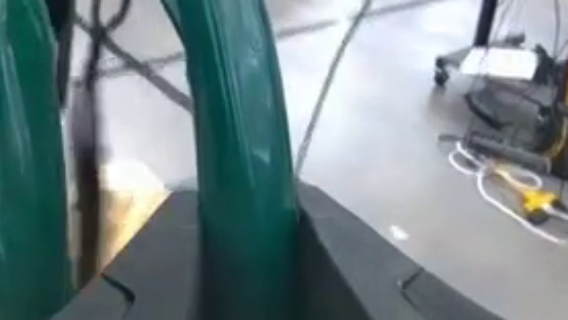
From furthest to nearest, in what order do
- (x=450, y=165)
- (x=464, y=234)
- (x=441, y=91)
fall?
(x=441, y=91) → (x=450, y=165) → (x=464, y=234)

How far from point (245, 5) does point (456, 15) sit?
4139 millimetres

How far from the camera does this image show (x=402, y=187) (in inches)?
96.88

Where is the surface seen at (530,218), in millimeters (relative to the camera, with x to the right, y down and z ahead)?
(797, 185, 2373)

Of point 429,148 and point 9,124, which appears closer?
point 9,124

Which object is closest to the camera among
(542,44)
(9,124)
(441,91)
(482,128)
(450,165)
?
(9,124)

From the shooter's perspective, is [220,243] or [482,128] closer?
[220,243]

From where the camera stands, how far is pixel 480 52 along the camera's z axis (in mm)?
3122

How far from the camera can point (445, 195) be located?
2.437m

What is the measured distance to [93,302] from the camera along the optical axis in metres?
0.065

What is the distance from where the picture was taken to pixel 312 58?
337.0cm

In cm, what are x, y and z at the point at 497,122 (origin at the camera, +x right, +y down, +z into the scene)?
(84.4, -16.1, 284.6)

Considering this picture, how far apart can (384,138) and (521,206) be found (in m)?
0.570

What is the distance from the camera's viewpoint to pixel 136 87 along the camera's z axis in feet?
9.634

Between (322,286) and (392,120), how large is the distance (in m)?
2.848

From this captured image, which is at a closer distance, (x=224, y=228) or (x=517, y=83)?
(x=224, y=228)

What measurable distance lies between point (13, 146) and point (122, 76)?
3027 millimetres

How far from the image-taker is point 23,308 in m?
0.093

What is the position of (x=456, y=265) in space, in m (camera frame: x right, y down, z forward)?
(0.503, 0.311, 2.131)

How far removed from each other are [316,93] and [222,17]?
2965mm

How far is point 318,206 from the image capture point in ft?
0.324

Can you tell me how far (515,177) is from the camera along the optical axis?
2.554m

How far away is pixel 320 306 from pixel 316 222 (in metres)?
0.013
